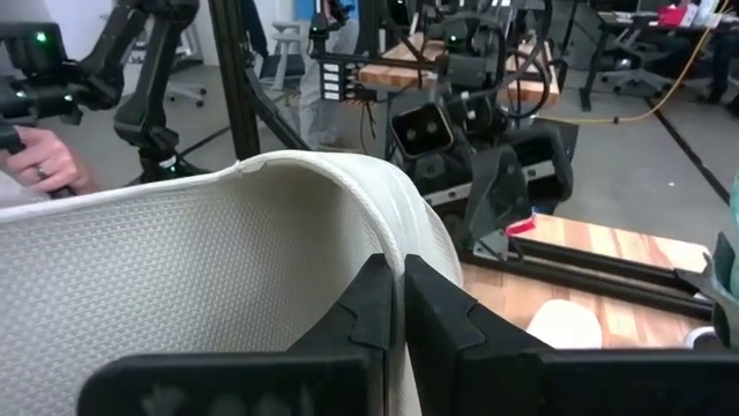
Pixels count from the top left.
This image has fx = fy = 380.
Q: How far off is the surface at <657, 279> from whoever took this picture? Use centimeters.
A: 54.7 cm
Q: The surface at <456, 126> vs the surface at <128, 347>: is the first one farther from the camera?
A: Yes
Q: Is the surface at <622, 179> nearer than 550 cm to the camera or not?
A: Yes
